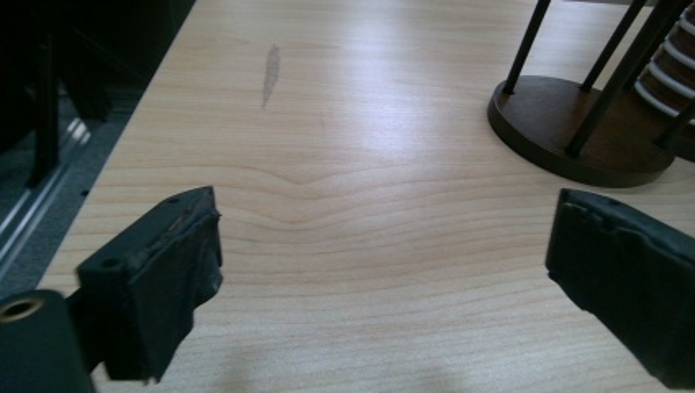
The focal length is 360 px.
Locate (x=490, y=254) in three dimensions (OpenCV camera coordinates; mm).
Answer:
(62, 25, 154)

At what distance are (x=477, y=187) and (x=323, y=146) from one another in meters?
0.085

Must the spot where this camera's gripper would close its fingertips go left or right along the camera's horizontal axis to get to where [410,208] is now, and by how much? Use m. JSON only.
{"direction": "right", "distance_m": 0.020}

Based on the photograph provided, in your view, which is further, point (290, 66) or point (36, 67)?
point (36, 67)

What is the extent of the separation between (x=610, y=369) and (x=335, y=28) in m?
0.305

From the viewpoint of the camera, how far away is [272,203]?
0.162m

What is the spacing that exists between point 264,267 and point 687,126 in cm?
24.6

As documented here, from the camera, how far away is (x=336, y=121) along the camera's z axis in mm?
213

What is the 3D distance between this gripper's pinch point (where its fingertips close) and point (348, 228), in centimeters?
4.4

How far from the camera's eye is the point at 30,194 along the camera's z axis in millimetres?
859

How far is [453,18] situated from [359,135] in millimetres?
246

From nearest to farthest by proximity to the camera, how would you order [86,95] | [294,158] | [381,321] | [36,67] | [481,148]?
1. [381,321]
2. [294,158]
3. [481,148]
4. [36,67]
5. [86,95]

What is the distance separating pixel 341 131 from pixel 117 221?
0.395 feet

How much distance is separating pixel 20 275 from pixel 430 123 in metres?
0.890

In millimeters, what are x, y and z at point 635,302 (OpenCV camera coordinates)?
(57, 21, 69)

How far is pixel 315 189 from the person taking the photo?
17.2cm

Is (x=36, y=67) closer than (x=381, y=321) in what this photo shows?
No

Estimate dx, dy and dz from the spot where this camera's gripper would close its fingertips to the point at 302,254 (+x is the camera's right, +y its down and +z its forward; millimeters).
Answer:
(-28, 16, 31)

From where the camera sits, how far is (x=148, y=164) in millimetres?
171

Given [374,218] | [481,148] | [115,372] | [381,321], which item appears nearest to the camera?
[115,372]

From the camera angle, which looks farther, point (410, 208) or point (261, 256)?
point (410, 208)

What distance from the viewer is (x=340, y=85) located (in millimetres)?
244

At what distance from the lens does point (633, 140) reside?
0.212 meters

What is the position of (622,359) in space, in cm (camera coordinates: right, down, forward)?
(9.8, 5.8, 12.6)

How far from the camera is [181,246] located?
0.070 m

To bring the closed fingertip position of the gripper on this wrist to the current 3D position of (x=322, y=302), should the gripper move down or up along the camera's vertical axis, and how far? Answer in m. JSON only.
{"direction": "down", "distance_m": 0.031}

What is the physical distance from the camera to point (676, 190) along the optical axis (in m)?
0.200
